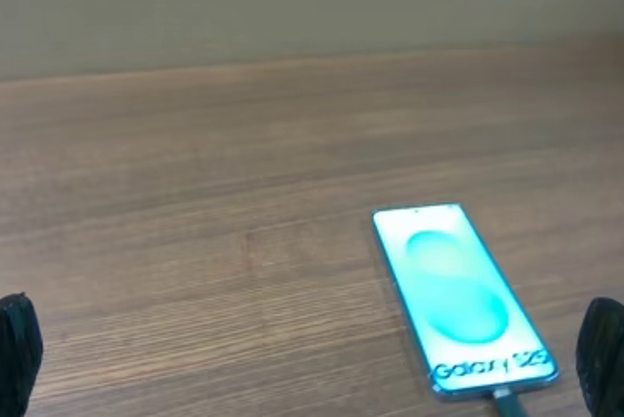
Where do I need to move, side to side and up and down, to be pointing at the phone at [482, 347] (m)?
Depth aside, aligning with the phone needs a move of 0.091 m to the right and 0.170 m down.

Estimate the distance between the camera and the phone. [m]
The camera sees the phone at a depth of 0.304 m.

